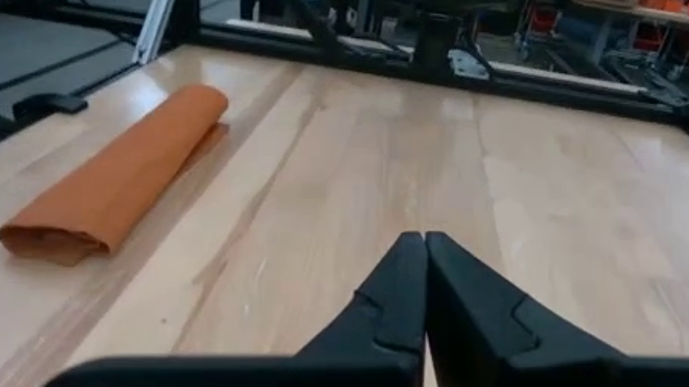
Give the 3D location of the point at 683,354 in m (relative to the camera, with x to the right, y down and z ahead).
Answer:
(0.212, 0.101, 0.302)

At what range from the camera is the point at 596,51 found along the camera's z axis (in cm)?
292.2

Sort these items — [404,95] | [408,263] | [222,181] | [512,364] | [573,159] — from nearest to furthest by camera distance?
[512,364] → [408,263] → [222,181] → [573,159] → [404,95]

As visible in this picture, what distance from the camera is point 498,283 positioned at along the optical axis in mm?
80

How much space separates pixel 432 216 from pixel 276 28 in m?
0.516

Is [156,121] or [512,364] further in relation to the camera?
[156,121]

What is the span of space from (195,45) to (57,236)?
0.467m

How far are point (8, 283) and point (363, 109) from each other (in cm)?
38.9

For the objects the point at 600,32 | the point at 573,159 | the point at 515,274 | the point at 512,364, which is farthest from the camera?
the point at 600,32

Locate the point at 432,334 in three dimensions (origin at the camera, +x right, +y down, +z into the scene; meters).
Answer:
(0.016, 0.026, 0.092)

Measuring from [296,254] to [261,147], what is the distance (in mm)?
161

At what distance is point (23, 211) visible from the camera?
324 mm

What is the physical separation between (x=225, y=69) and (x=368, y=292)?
2.040 ft

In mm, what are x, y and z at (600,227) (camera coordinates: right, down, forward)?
(222, 29, 420)

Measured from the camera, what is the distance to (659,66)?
3.354m

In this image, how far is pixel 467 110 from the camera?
62.4 cm

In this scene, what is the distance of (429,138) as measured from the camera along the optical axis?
0.539 meters

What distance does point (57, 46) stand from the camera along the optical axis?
2.814 meters

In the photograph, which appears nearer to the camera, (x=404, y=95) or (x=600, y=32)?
(x=404, y=95)

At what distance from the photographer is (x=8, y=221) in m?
0.314

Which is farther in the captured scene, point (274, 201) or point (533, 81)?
point (533, 81)

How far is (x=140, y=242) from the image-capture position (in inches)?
13.49

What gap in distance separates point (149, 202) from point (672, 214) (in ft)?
1.498
